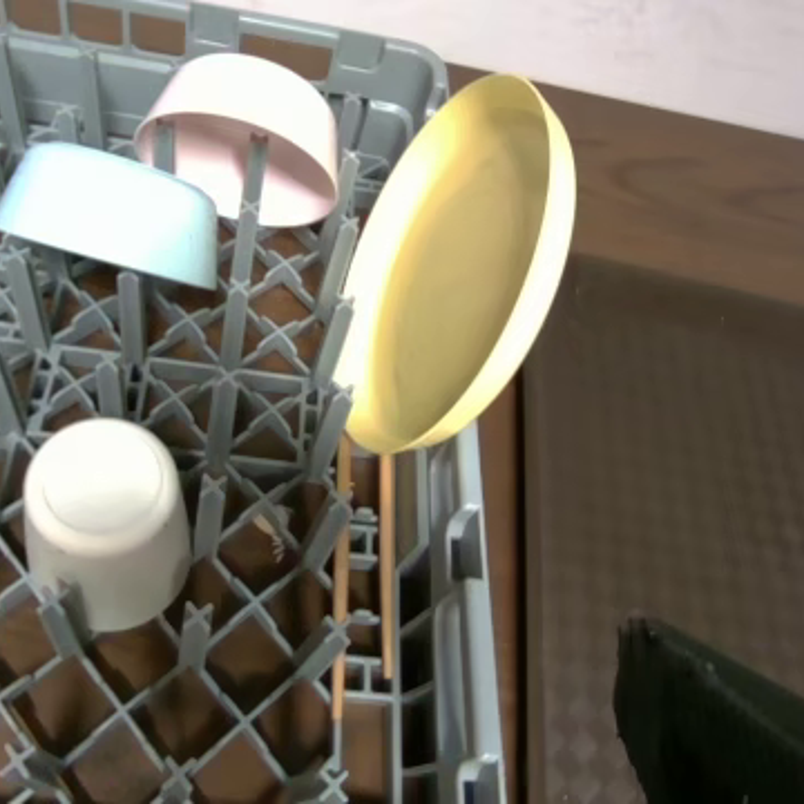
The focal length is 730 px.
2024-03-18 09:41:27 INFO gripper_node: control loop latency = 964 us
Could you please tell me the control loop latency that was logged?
964 us
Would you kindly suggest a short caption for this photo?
Pastel dishes in a grey rack
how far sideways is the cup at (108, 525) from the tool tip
6.9 cm left.
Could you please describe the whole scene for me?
A grey plastic dish rack holds a pink bowl, a pale blue bowl, a white cup and a shallow yellow dish, with two thin wooden sticks lying near the right side. The rack rests on a brown surface, with a dark textured panel to its right. A dark object pokes into the lower right corner.
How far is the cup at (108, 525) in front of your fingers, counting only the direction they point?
About 14.6 cm.
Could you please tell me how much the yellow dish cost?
The photo can't show its price.
